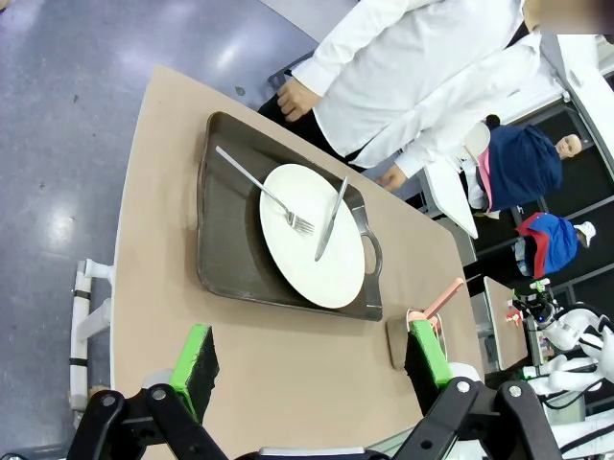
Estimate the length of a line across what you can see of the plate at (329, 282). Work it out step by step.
Actual size ~ 25.1 cm
Edge pixels: (278, 168), (346, 304)
Size in the image = sqrt((346 - 278)**2 + (304 - 168)**2) = 152 px
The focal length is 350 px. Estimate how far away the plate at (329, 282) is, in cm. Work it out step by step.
Depth = focal length * actual size / size in the image = 350 * 25.1 / 152 = 57.8 cm
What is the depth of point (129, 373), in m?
0.302
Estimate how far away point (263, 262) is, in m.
0.495
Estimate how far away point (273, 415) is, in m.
0.409
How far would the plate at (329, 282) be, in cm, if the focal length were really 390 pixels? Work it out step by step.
Depth = focal length * actual size / size in the image = 390 * 25.1 / 152 = 64.4 cm
